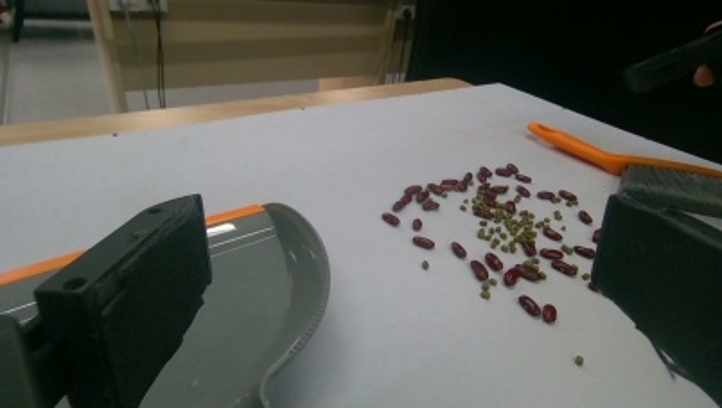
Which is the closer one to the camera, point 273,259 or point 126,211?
point 273,259

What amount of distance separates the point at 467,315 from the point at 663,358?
0.353 feet

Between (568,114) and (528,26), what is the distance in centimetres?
57.6

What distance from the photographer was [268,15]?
1.507 metres

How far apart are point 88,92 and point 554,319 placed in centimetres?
263.0

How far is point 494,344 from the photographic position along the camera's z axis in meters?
0.212

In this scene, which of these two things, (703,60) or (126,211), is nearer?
(126,211)

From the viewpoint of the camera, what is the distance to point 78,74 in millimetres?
2383

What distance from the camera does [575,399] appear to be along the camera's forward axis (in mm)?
189

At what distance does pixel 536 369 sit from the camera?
201 millimetres

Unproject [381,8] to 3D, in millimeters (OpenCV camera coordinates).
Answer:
(93, -882, 1744)

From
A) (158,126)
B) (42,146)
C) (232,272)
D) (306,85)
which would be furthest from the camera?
(306,85)

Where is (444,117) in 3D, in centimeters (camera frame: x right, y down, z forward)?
(10.9, -11.3, 51.0)

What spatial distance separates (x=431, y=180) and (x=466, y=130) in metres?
0.154

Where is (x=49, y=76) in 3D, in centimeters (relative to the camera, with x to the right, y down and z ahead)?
(-188.3, -77.1, 232.1)

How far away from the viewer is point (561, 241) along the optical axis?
0.301 metres

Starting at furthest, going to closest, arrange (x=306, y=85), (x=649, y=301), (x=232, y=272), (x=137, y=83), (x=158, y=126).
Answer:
(x=306, y=85)
(x=137, y=83)
(x=158, y=126)
(x=232, y=272)
(x=649, y=301)

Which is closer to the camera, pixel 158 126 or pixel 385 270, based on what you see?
pixel 385 270

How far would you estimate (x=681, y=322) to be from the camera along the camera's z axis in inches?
2.80

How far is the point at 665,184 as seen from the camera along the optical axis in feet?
1.227

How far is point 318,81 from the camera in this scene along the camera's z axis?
69.67 inches

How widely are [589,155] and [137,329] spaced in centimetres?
47.5

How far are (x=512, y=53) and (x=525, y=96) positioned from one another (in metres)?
0.539
